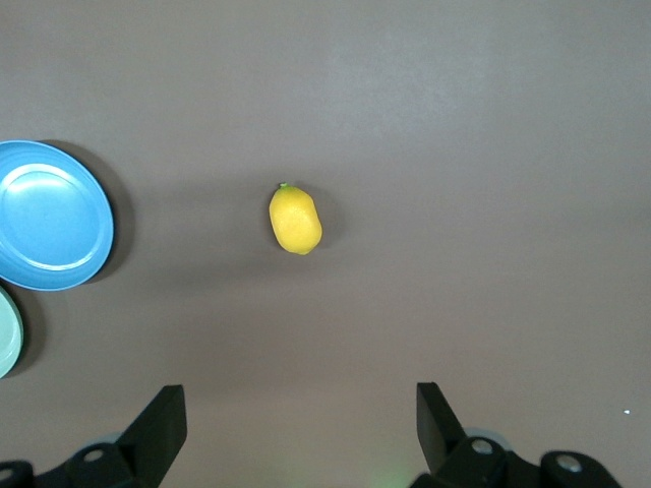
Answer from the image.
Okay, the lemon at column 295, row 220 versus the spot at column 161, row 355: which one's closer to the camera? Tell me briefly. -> The lemon at column 295, row 220, by the look of it.
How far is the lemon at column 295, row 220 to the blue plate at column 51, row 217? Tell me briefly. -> I'd say 33.1 centimetres.
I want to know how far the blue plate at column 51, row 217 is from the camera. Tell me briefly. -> Roughly 51.7 centimetres.
